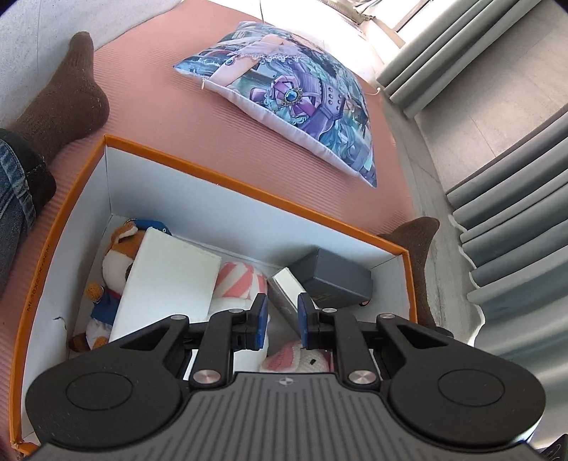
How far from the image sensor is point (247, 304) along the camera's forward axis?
201 millimetres

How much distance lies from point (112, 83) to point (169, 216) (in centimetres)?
29.0

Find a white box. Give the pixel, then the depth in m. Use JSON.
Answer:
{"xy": [167, 280], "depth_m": 0.162}

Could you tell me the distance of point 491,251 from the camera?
57.5cm

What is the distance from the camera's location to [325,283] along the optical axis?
0.24 m

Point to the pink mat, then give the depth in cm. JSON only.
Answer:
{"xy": [178, 121], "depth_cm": 33.5}

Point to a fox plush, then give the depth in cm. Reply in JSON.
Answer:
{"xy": [114, 255], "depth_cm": 17.3}

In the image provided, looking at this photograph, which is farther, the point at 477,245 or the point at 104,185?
the point at 477,245

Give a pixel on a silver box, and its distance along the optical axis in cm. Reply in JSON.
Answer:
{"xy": [289, 287], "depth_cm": 21.6}

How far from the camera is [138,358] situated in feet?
0.20

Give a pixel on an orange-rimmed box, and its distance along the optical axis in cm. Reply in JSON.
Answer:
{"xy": [227, 179], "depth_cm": 18.4}

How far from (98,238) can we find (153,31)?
515mm

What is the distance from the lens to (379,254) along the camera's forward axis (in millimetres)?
265

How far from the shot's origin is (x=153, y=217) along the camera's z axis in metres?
0.23

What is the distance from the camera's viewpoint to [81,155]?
240 mm

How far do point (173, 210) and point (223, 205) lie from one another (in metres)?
0.05

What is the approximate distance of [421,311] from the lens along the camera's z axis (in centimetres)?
33.3

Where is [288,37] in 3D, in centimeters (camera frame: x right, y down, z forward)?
(0.6, -36.6, 38.5)

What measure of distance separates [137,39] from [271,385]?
62.2cm

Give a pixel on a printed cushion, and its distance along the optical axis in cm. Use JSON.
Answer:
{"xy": [295, 92], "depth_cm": 33.5}

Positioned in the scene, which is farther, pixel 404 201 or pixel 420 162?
pixel 420 162

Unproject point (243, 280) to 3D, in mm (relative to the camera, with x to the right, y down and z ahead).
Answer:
(-34, 35, 212)

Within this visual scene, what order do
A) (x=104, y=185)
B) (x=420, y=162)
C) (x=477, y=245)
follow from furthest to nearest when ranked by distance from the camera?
(x=420, y=162), (x=477, y=245), (x=104, y=185)
